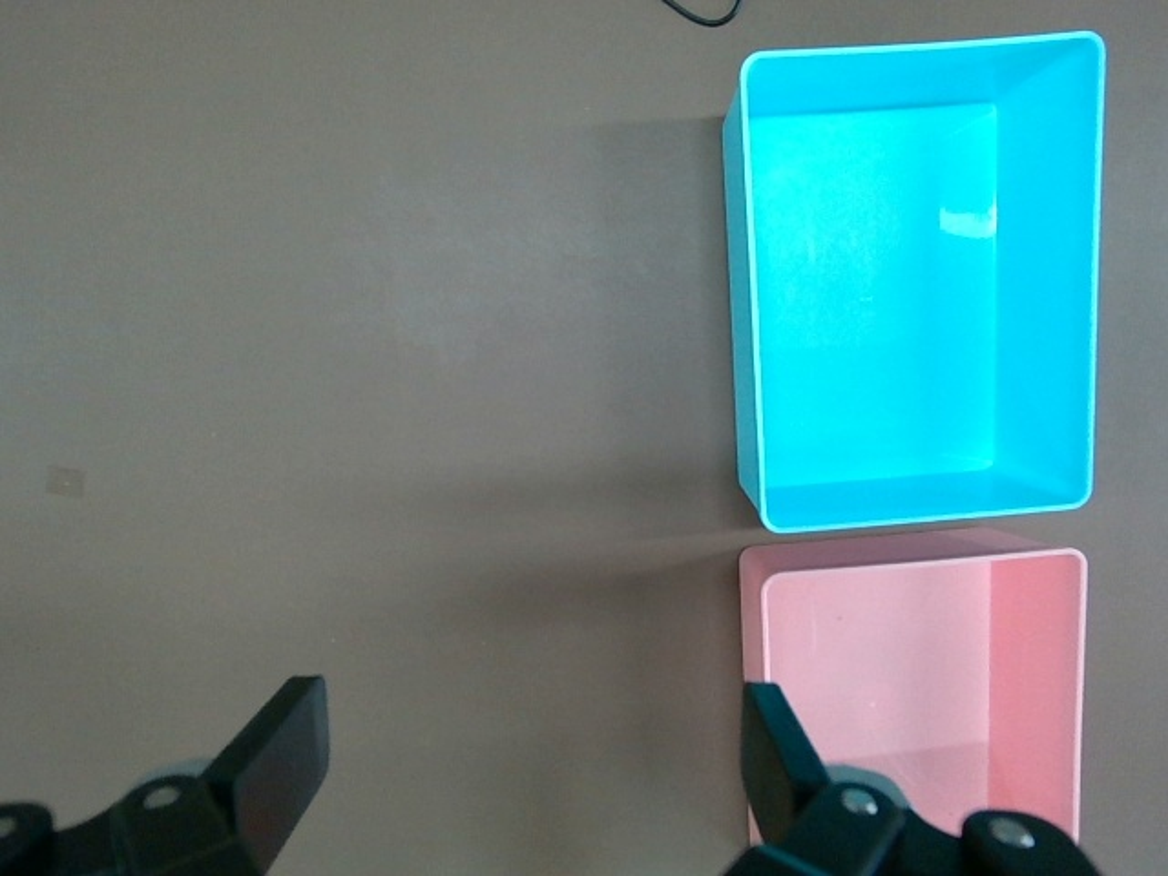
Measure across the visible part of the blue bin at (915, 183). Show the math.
Actual size ~ 32.0 cm
Edges: (911, 46), (933, 518)
Apparent size = sqrt((933 - 911)**2 + (518 - 46)**2) = 473 px
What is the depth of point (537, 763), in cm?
61.7
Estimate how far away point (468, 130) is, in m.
0.543
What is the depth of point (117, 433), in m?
0.566
